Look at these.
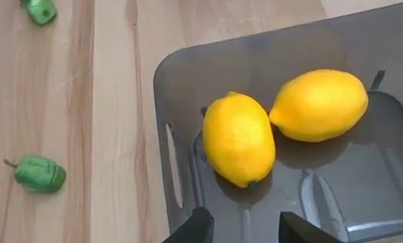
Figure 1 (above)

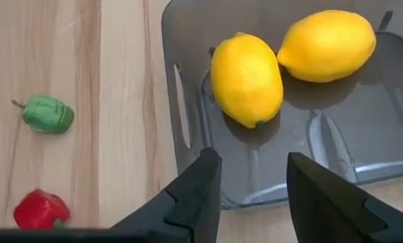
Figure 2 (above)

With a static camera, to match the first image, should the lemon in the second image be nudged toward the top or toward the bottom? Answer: toward the bottom
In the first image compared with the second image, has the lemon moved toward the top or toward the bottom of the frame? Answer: toward the bottom
